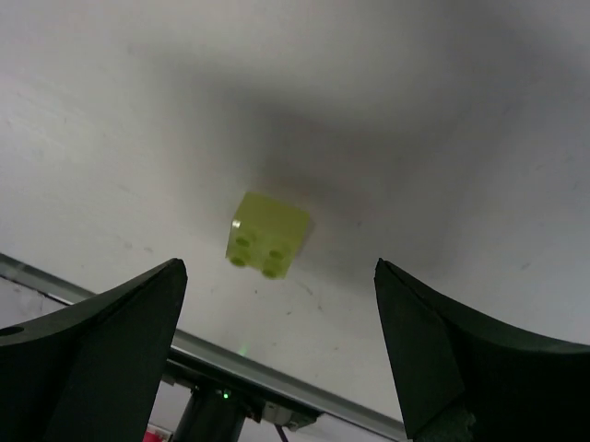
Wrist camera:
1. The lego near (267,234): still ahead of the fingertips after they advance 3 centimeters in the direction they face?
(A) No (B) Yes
A
